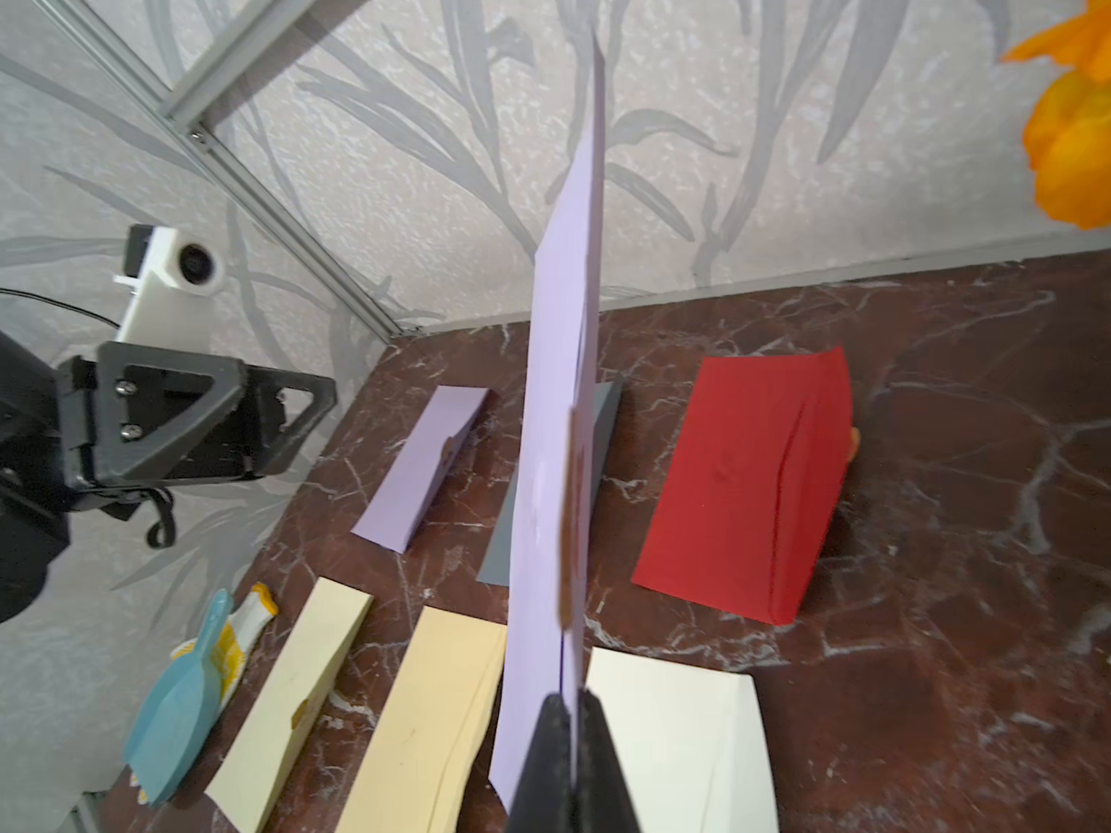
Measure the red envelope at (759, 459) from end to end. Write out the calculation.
Real size ≈ 21.8 cm
Opposite edges: (712, 606), (794, 355)
Apparent size = √((794 − 712)² + (606 − 355)²) = 264 px
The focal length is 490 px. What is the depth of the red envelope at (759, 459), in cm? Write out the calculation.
Distance = focal length × real size ÷ apparent size = 490 × 21.8 ÷ 264 = 40.5 cm
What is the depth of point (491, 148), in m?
0.532
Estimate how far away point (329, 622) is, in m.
0.550
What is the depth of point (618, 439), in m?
0.485
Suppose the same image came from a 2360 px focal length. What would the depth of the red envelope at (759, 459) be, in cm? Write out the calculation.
Distance = focal length × real size ÷ apparent size = 2360 × 21.8 ÷ 264 = 194.9 cm
